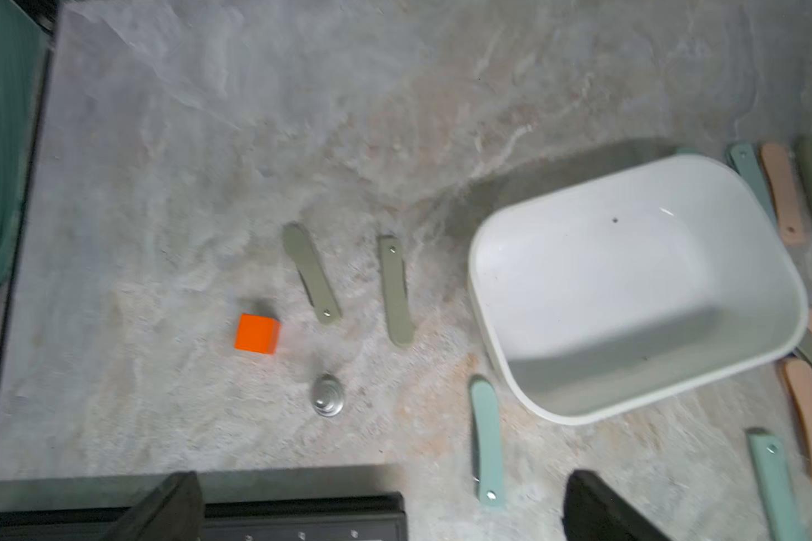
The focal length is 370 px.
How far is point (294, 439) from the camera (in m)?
0.328
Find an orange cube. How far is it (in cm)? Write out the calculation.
Location: (257, 332)
Endpoints: (237, 330), (278, 337)
Apparent size = sqrt((278 - 237)**2 + (337 - 330)**2) = 42 px
True size ~ 3.5 cm
Depth = focal length * true size / apparent size = 370 * 3.5 / 42 = 30.8 cm
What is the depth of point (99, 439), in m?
0.330
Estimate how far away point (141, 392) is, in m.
0.338
